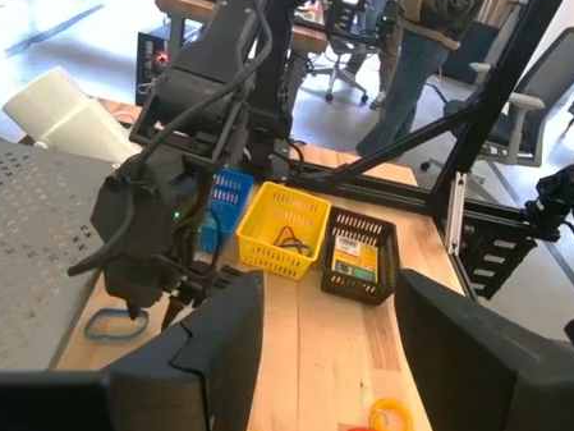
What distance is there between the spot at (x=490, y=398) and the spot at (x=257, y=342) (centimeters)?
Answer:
4.8cm
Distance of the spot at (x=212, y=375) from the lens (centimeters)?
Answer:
6.1cm
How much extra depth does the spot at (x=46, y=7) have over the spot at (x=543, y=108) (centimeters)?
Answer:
172.4cm
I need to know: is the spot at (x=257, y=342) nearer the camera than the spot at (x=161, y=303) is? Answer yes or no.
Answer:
yes
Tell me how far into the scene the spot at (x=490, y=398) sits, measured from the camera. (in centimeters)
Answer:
6.4cm
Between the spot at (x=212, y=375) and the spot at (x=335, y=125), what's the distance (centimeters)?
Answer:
322.3cm
